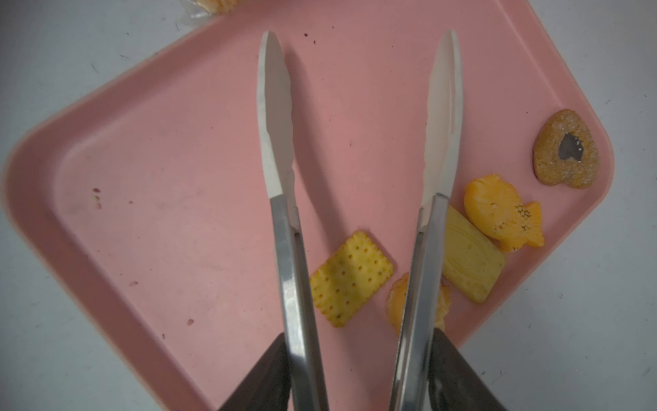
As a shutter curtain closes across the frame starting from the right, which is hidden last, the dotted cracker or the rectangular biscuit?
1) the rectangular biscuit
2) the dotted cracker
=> 2)
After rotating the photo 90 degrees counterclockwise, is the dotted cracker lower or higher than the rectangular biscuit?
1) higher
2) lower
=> 2)
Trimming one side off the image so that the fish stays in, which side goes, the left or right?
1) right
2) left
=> 2)
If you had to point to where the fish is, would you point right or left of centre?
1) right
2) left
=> 1)
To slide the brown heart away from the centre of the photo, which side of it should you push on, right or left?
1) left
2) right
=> 1)
